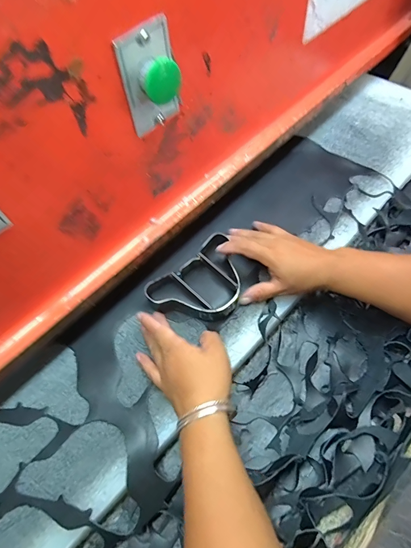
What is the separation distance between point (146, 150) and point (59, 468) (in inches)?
14.36

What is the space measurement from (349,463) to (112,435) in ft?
0.87

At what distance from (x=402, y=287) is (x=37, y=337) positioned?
0.41 metres

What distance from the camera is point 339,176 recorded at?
1.870 ft

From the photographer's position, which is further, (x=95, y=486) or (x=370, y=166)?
(x=370, y=166)

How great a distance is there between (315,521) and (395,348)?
0.22 meters

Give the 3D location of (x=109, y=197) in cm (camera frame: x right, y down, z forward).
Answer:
(-10.6, -8.5, 36.9)

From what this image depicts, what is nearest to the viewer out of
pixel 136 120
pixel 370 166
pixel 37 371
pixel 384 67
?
pixel 136 120

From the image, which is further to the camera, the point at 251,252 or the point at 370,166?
the point at 370,166

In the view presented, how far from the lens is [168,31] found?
306 millimetres

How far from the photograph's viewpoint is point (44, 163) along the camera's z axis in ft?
0.95

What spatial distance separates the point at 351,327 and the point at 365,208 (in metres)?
0.20

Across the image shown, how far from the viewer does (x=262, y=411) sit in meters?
0.42

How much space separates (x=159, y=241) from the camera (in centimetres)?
45.3

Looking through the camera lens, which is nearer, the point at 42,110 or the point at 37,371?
the point at 42,110

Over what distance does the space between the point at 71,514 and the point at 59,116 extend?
0.39m

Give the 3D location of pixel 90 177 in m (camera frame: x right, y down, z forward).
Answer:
(-0.116, -0.097, 0.337)

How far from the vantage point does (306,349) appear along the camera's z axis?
0.45 m

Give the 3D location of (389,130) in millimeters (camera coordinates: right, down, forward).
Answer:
(344, -269, 626)

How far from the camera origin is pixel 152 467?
0.36 meters

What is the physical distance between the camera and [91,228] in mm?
378

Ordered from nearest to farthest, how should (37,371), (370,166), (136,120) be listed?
(136,120) → (37,371) → (370,166)

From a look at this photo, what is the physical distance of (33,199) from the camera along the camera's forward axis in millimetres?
302
